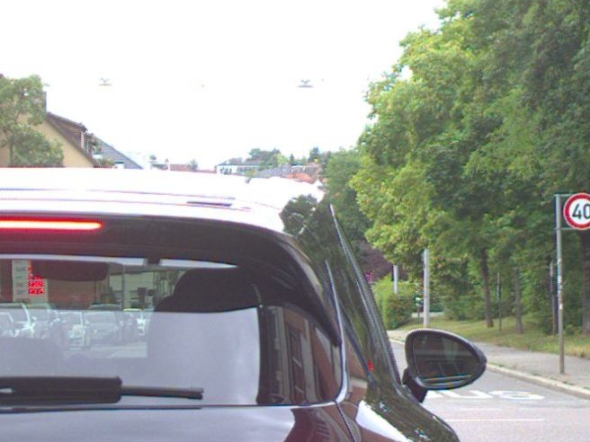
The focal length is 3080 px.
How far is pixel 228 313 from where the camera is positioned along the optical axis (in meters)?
5.41

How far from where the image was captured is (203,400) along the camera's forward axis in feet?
18.0

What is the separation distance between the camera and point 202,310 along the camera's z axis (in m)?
5.54

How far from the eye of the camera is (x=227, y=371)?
211 inches

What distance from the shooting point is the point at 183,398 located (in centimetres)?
539
